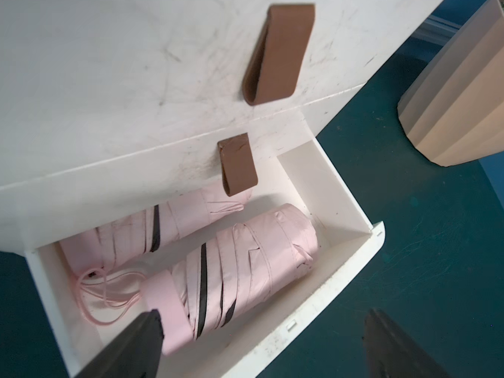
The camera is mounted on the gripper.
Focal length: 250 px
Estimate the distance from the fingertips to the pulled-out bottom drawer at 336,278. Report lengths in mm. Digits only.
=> 121
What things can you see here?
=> White drawers, brown pull tabs, pink bundles, pink cord, a peach ribbed container
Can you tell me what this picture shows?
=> It shows an open white drawer with pink wrapped bundles inside, in a white unit with brown pull tabs on a dark green surface.
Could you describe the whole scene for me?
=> A white drawer unit with brown strap-like pulls stands on a dark green surface, and its lower drawer is open. Inside are two pale pink bundles with dark stripes and a loop of thin pink cord. A peach-coloured ribbed container is partly visible at the upper right, and dark gripper fingers show at the bottom edge.
